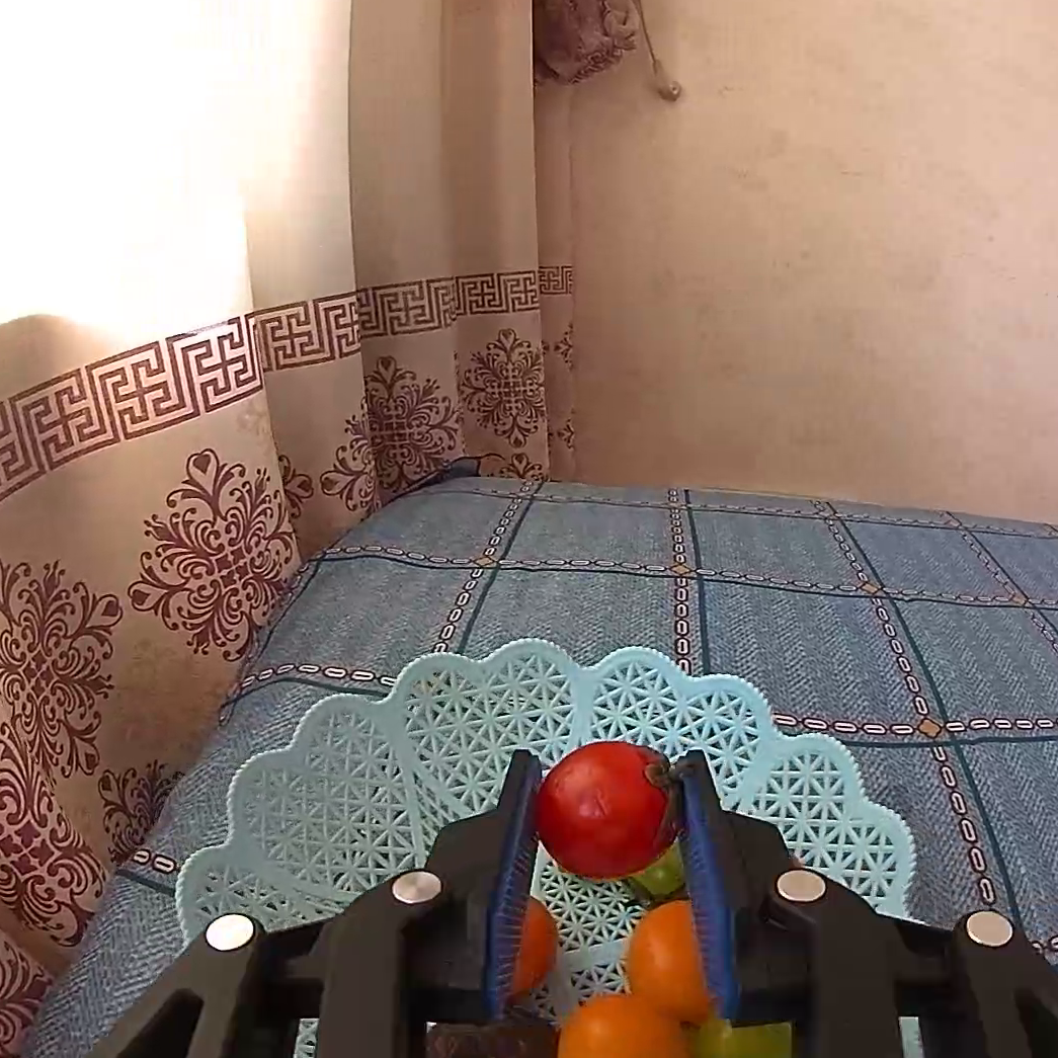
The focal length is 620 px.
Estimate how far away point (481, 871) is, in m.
0.09
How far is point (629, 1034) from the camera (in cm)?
13.1
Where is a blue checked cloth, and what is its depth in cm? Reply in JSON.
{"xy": [914, 599], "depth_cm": 37.5}
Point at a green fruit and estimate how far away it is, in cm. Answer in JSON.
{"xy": [741, 1055], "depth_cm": 12.7}
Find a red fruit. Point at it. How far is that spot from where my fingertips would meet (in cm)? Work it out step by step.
Where the fingertips would meet: at (602, 777), depth ≈ 13.1 cm
Red fruit: at (604, 808), depth ≈ 10.5 cm
Ahead = object depth - fingertip depth = 10.5 - 13.1 = -2.6 cm
Right of the fingertips ≈ 0.0 cm
Down from the fingertips ≈ -0.1 cm
Distance = √(ahead² + right² + down²) = √((-2.6)² + 0.0² + (-0.1)²) = 2.6 cm
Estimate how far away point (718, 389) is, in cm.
104.3
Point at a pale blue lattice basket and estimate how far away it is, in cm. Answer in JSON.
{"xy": [369, 761], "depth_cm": 21.1}
